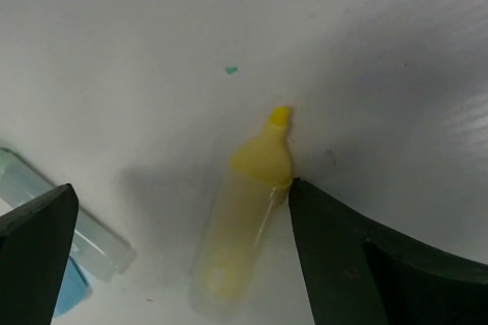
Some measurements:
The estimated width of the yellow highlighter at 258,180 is 0.9 in.
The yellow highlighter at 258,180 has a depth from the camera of 6.0 in.
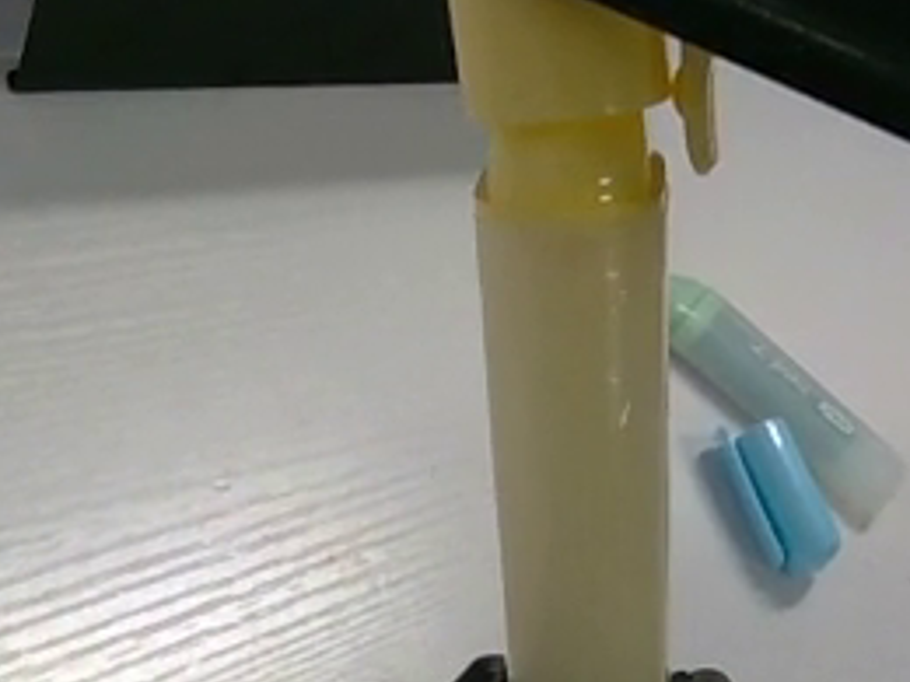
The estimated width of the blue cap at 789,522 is 0.9 in.
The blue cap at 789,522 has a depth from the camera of 14.1 in.
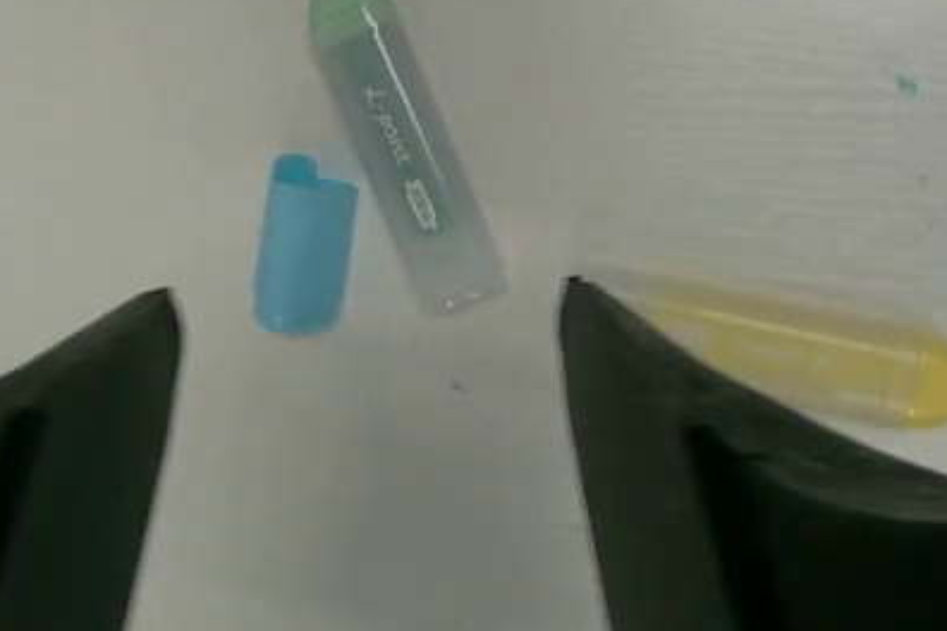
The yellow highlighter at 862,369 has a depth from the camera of 8.5 in.
